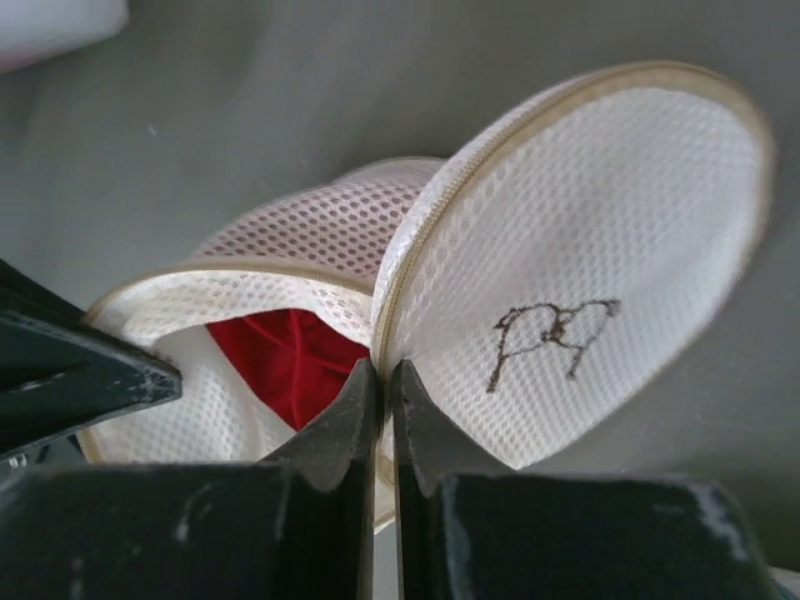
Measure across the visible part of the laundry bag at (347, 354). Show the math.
Actual size ≈ 29.4 cm
Edges: (91, 459), (770, 182)
Size in pixels = √((770 − 91)² + (459 − 182)²) = 733 px
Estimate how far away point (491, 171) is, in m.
0.126
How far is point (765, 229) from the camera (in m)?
0.194
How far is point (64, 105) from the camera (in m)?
0.322
